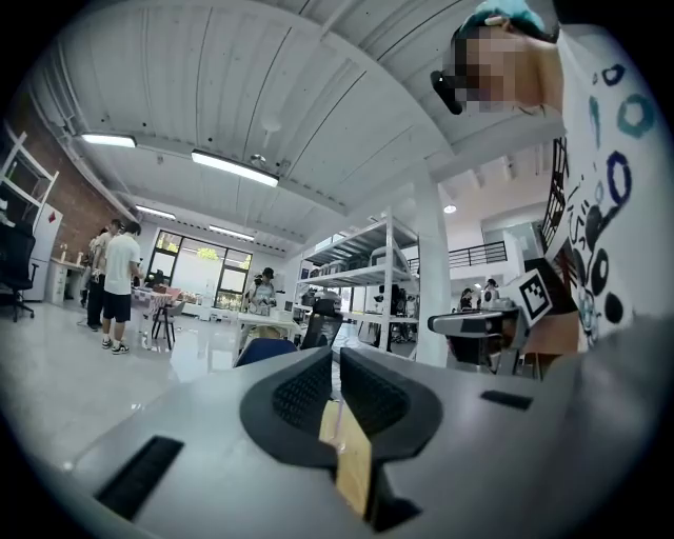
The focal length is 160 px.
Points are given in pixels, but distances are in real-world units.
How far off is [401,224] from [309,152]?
155.1 centimetres

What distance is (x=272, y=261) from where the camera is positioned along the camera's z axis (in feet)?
17.246

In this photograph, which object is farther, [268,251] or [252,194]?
[268,251]

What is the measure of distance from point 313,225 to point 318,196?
4.309 feet

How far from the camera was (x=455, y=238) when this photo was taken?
251.71 inches

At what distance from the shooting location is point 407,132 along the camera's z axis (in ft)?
4.514

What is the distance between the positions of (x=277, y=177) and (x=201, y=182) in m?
1.934

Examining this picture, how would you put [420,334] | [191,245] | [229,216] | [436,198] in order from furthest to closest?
1. [191,245]
2. [229,216]
3. [436,198]
4. [420,334]

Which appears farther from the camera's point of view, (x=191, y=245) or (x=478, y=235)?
(x=478, y=235)

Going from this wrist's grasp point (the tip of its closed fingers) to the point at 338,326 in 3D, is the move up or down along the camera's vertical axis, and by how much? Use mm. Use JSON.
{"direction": "down", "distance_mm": 492}

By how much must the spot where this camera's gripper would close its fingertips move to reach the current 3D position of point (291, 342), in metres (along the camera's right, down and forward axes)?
(-0.317, 0.449, 0.886)

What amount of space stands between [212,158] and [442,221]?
111.78 inches

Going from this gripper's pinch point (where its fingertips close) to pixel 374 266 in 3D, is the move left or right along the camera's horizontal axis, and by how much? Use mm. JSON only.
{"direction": "right", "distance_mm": 323}

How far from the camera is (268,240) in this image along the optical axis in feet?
15.762

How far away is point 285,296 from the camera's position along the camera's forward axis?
17.322 ft

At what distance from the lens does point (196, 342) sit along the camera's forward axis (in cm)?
236.3

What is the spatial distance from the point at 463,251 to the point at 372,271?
7.117 meters

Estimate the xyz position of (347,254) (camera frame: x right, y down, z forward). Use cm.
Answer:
(15.2, -21.8, 238.9)

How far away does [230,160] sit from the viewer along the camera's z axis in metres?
1.548

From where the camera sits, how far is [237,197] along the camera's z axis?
2.847 meters

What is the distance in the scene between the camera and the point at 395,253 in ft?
4.577

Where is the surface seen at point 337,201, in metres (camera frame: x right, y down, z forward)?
(0.011, -1.264, 2.858)

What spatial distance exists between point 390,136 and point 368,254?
1426 mm

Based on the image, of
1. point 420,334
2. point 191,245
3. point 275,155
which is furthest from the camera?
point 191,245

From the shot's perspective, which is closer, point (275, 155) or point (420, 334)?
point (420, 334)

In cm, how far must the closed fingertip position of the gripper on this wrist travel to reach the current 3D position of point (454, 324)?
17.4

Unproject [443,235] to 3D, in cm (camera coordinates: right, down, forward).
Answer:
(112.6, -35.2, 147.5)
